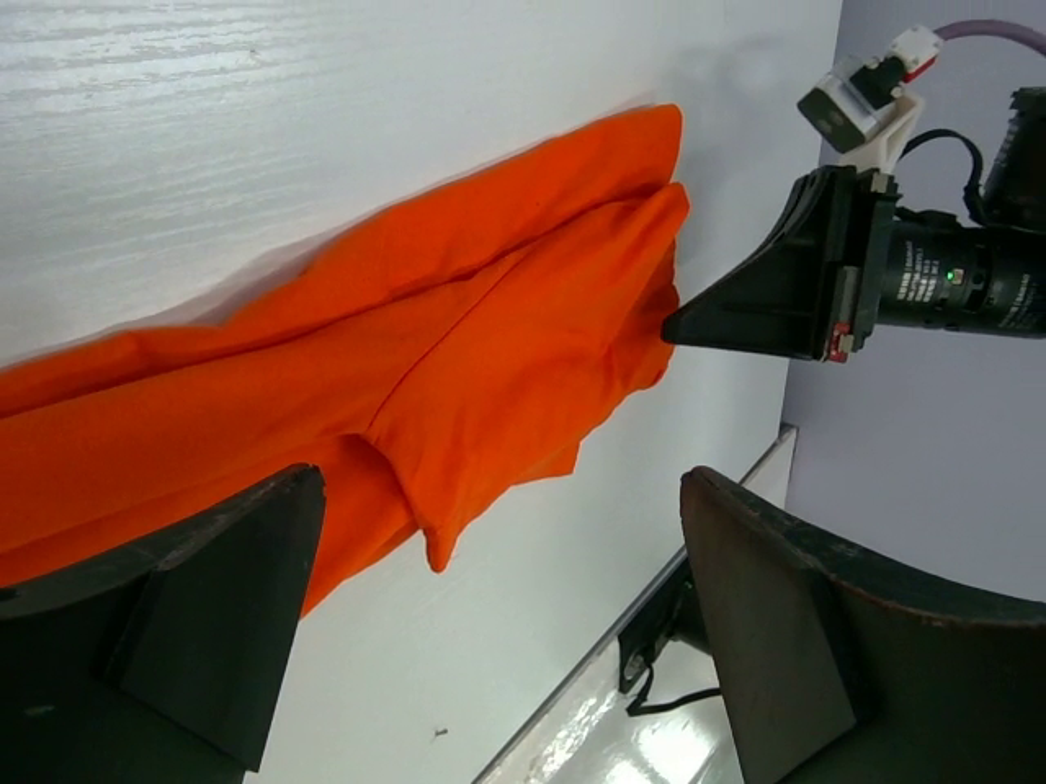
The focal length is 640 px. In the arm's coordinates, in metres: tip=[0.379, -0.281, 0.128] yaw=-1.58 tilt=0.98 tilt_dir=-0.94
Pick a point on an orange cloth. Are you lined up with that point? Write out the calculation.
Orange cloth: at (445, 355)
Spot straight below the gripper: (291, 386)
Offset right in the image ≈ 0.065 m
Offset up in the image ≈ -0.005 m (measured in the arm's xy plane; from this camera angle, the point appears above the landing spot)
Image right, in the arm's axes = (cos(yaw), sin(yaw)) = (cos(-1.58), sin(-1.58)) = (-0.009, -1.000)
Image up, in the arm's axes = (-sin(yaw), cos(yaw)) = (1.000, -0.009)
Move = offset right · image right + offset up · image up = 0.065 · (-0.009, -1.000) + (-0.005) · (1.000, -0.009) = (-0.006, -0.065) m
New position = tip + move = (0.379, -0.281) + (-0.006, -0.065) = (0.373, -0.346) m
Distance to move = √((-0.006)² + (-0.065)²) = 0.065 m
Lined up (within 0.02 m)? 0.065 ≥ 0.02, so no
